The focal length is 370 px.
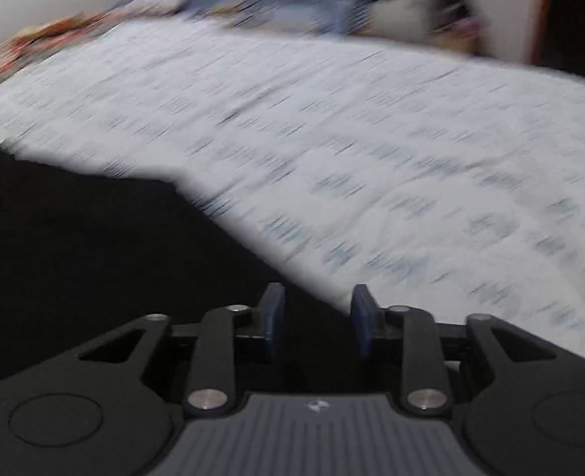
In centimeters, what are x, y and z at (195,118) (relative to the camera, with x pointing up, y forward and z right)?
(13.6, 40.9, -11.3)

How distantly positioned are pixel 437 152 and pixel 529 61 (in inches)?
105.54

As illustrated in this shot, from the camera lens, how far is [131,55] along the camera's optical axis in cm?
66.5

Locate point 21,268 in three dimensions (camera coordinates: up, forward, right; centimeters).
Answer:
(-2.7, 22.2, -19.8)

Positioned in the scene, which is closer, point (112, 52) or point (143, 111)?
point (143, 111)

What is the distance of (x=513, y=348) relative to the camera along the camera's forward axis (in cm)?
7.2

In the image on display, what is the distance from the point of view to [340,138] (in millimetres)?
361

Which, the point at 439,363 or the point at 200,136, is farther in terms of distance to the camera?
the point at 200,136

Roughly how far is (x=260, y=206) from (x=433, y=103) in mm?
281

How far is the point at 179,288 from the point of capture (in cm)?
21.0

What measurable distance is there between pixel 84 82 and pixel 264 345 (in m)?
0.67

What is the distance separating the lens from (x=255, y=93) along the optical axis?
460 millimetres

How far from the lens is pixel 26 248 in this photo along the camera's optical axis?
236 millimetres

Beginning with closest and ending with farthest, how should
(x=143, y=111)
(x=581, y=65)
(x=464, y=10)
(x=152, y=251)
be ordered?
(x=152, y=251)
(x=143, y=111)
(x=464, y=10)
(x=581, y=65)

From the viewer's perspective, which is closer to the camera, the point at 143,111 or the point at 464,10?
the point at 143,111

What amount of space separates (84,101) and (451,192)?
520mm

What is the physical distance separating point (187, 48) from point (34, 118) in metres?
0.35

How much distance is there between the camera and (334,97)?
44.2 cm

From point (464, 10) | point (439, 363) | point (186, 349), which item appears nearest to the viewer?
point (439, 363)

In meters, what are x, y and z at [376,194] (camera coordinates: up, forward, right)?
(0.034, 0.290, 0.066)

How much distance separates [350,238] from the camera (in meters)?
0.26

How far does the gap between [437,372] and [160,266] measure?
19.6 centimetres

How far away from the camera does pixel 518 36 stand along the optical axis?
2.05m
